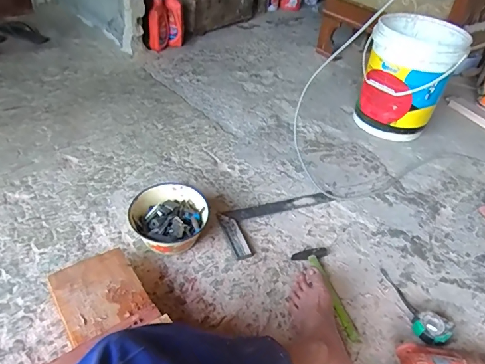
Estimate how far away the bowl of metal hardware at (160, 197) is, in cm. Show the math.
Edges: (127, 217), (209, 217)
Real size: about 19.9 cm
Apparent size = 209 - 127 = 82 px
Focal length: about 380 px
Depth = focal length * real size / apparent size = 380 * 19.9 / 82 = 92.2 cm
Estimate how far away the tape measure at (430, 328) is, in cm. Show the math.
Edges: (411, 328), (454, 328)
Real size: about 8.9 cm
Apparent size = 454 - 411 = 43 px
Depth = focal length * real size / apparent size = 380 * 8.9 / 43 = 78.7 cm
